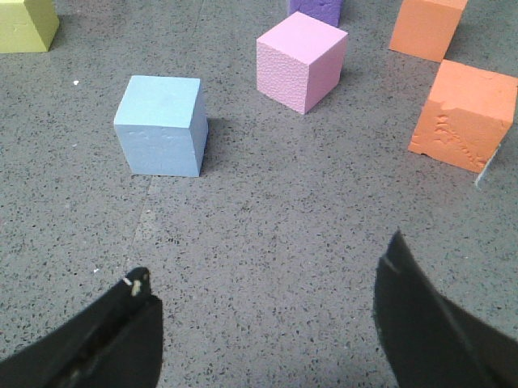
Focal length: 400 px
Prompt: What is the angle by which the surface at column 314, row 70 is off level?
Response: Approximately 90°.

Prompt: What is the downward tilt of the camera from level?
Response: Approximately 54°.

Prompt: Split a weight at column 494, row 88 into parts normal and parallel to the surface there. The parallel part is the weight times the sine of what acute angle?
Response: Approximately 1°.

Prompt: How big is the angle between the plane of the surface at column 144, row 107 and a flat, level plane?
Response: Approximately 1°.

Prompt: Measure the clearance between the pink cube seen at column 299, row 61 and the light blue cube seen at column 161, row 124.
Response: Approximately 0.071 m.

